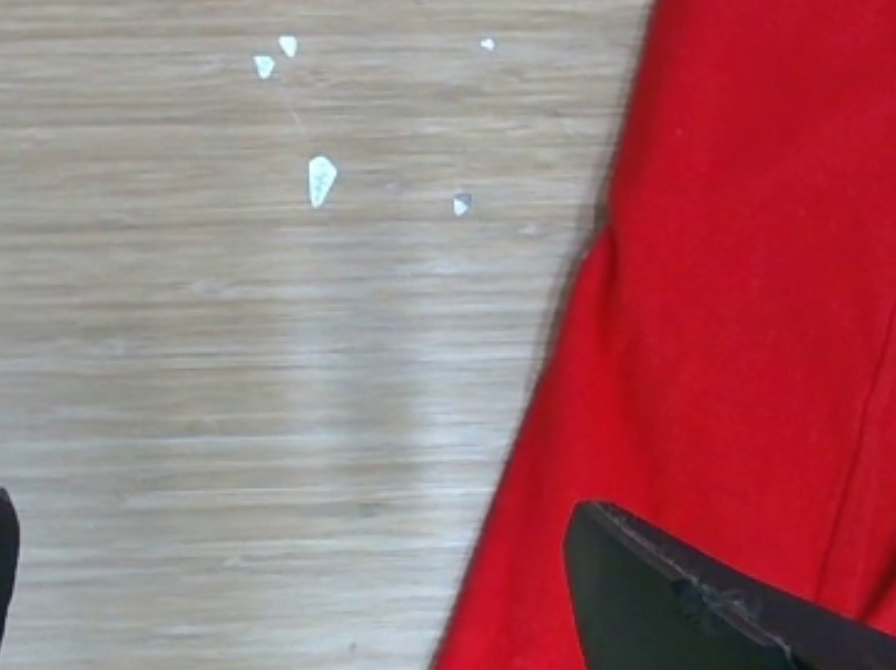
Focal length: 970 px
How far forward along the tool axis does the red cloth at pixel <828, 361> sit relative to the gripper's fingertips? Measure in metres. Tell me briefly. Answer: Roughly 0.133 m.
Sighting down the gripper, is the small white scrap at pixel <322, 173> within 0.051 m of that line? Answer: no
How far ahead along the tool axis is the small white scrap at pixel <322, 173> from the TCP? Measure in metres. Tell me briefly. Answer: About 0.179 m, forward only.
